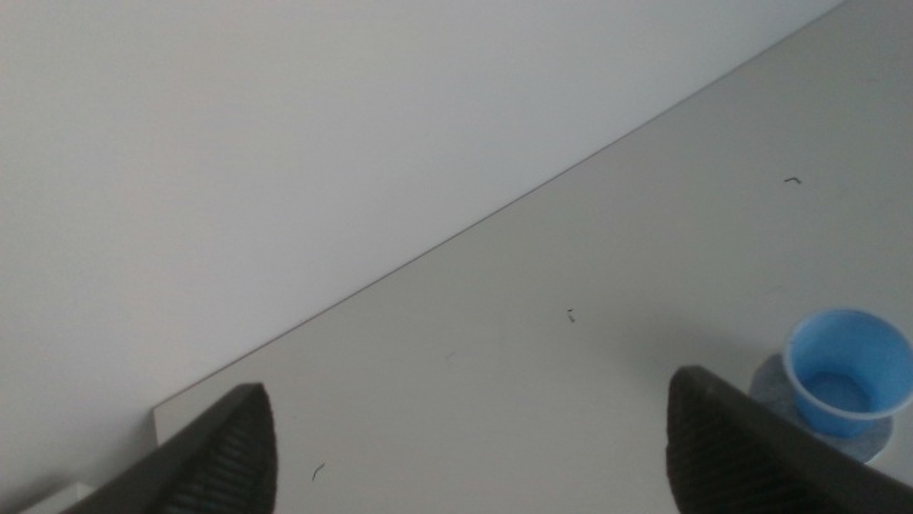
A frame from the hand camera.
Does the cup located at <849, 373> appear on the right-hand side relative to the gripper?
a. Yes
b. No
a
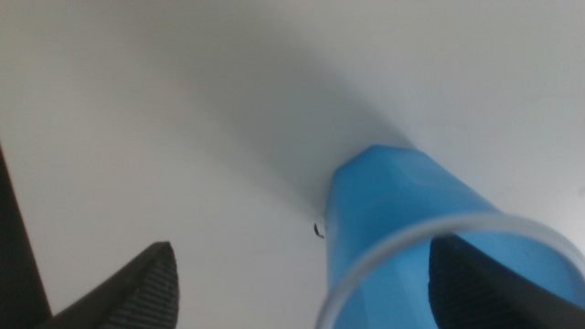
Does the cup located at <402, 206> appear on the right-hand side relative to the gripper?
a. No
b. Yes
b
